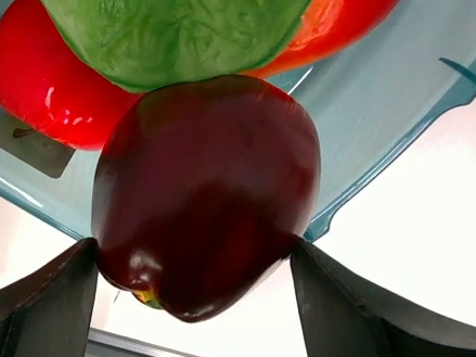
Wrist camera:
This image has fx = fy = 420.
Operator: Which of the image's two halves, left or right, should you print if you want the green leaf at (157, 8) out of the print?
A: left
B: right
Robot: B: right
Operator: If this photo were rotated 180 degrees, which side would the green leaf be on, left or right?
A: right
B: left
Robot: A: right
